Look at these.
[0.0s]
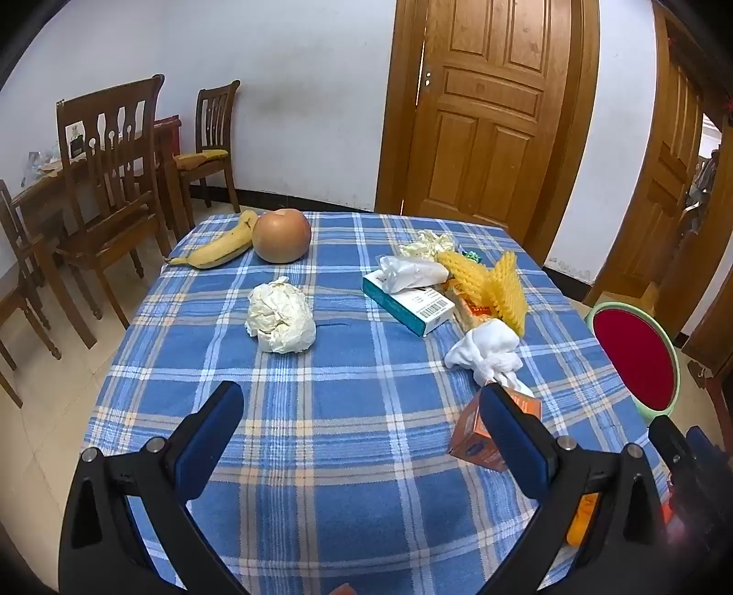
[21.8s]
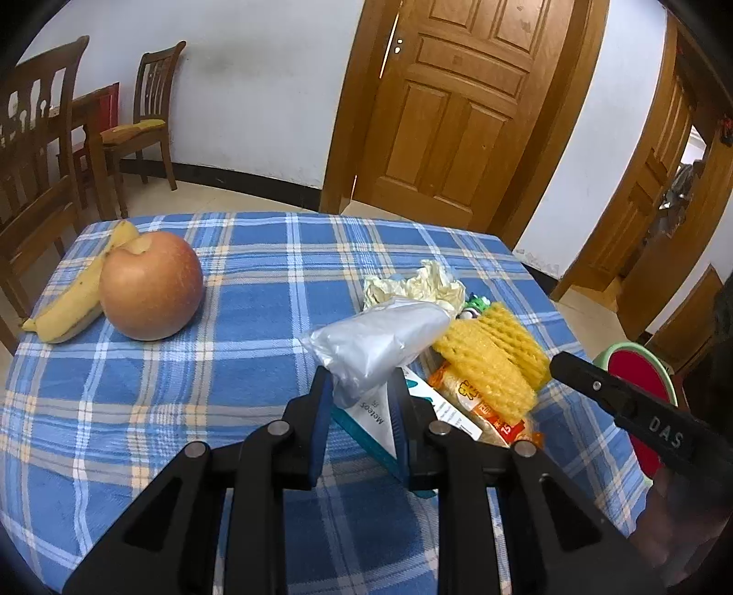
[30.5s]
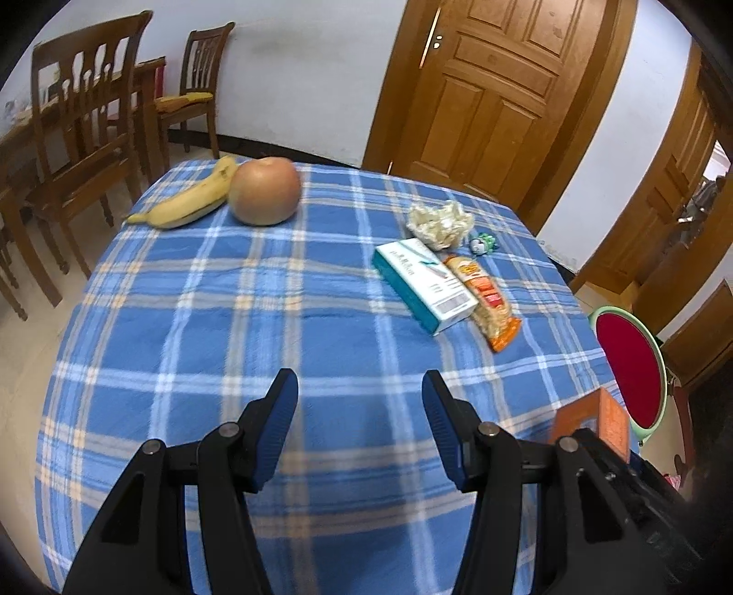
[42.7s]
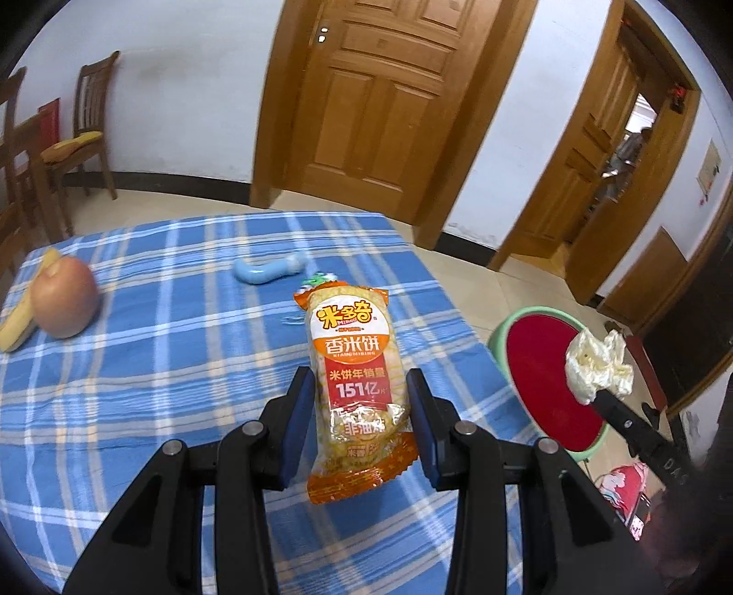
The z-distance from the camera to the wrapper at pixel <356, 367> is 112 mm.
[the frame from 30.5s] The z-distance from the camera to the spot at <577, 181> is 944 mm.
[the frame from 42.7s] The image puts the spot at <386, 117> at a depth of 1171 mm.
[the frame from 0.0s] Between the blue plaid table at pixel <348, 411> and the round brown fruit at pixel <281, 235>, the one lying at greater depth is the round brown fruit.
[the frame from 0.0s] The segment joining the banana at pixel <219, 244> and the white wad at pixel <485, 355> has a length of 311 mm.
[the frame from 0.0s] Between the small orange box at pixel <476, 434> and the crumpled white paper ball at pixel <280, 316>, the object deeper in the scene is the crumpled white paper ball.
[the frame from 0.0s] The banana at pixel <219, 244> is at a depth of 308 mm.
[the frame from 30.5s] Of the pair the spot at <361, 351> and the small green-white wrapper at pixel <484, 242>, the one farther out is the small green-white wrapper at pixel <484, 242>.
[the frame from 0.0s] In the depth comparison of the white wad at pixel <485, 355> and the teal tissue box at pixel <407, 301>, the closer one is the white wad.
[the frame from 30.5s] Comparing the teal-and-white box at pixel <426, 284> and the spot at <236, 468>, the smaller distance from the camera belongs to the spot at <236, 468>.
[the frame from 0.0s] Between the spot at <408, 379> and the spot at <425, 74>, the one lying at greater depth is the spot at <425, 74>.
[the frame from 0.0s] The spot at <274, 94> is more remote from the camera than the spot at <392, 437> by 1064 mm.
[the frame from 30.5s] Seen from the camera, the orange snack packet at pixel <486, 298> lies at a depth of 228 mm.
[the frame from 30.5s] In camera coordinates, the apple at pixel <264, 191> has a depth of 217 mm.
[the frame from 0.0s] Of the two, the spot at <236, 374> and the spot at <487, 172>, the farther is the spot at <487, 172>.
